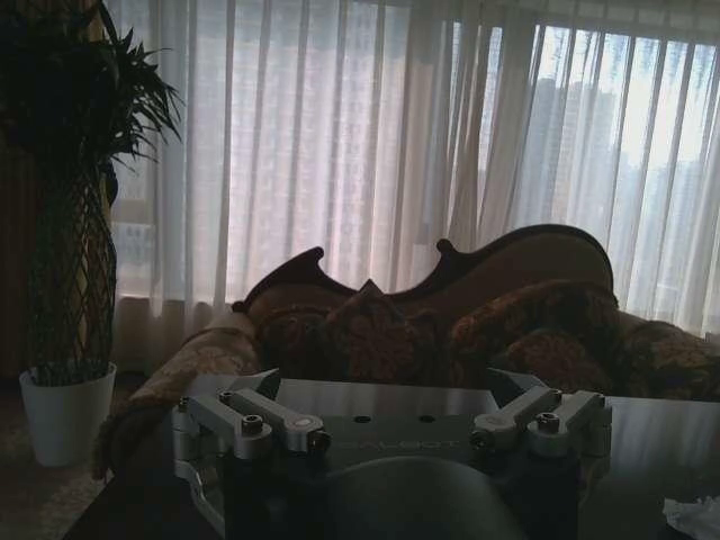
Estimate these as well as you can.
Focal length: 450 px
At what distance from the camera does the point at 243,254 appear?
A. 0.89 metres B. 0.53 metres C. 2.50 metres D. 1.50 metres
C
How far back from the lens is the point at 482,233?
A. 2.61 metres B. 5.64 metres
A
How far is the point at 548,278 from where the picture was taken?
A. 1.91 metres B. 0.54 metres C. 1.25 metres D. 0.82 metres
A
Which is more close to camera, the point at 100,296 or the point at 647,208?
A. the point at 647,208 B. the point at 100,296
B
distance from the point at 647,208 to the point at 482,233?
A. 1.03 metres B. 0.30 metres C. 1.90 metres D. 0.56 metres
A
